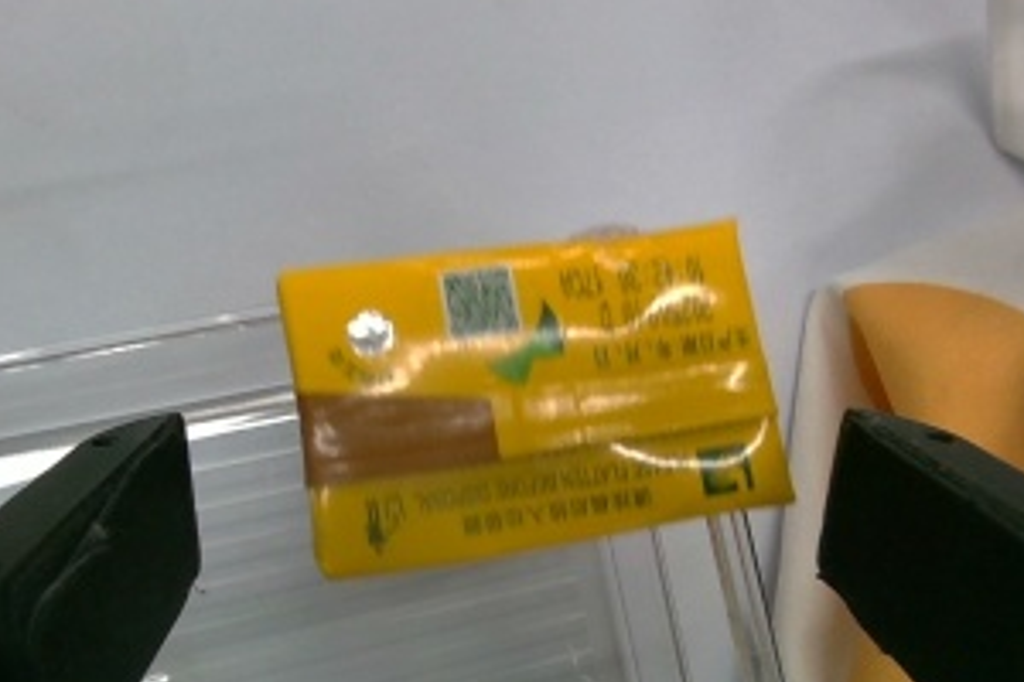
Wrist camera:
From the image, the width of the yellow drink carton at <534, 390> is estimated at 4.5 cm.
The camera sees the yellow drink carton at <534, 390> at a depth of 11.1 cm.
